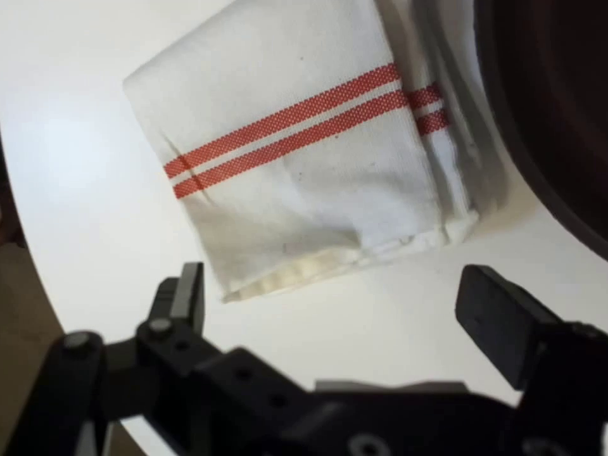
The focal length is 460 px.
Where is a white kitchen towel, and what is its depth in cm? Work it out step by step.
Position in the image: (282, 118)
Opposite edges: (165, 171), (440, 95)
Span in the image = √((440 - 165)² + (171 - 95)²) = 285 px
Physical span ≈ 16.0 cm
Distance = focal length × physical span / span in the image = 460 × 16.0 / 285 = 25.8 cm
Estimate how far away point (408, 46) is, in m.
0.233
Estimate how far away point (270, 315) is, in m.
0.340
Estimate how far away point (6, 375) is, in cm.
171.1
